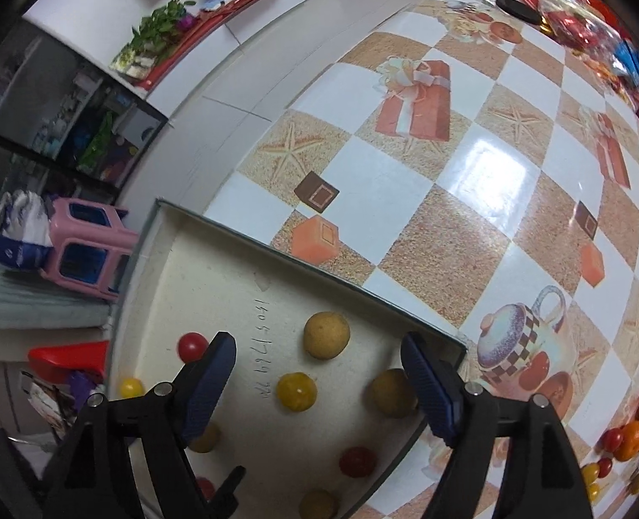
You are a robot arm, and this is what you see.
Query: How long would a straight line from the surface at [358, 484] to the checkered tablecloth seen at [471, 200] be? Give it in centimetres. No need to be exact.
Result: 20 centimetres
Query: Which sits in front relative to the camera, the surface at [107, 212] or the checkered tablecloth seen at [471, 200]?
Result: The checkered tablecloth seen at [471, 200]
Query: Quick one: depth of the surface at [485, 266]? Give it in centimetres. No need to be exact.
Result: 13 centimetres
